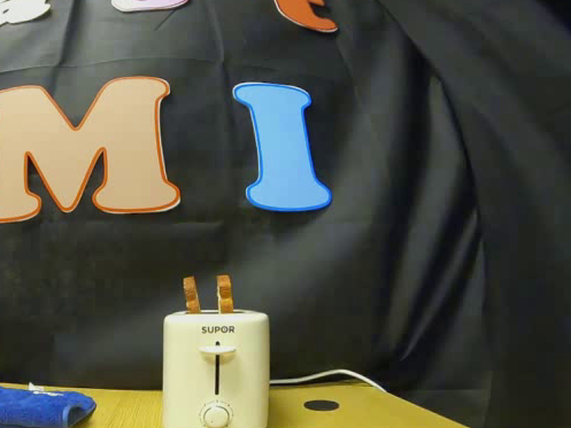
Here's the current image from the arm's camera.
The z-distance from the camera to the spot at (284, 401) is 57.4 cm.
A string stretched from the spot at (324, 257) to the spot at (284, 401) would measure 31.6 cm.
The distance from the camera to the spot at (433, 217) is 80.5 cm.
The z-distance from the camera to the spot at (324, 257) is 73.2 cm.
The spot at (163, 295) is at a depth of 64.2 cm.
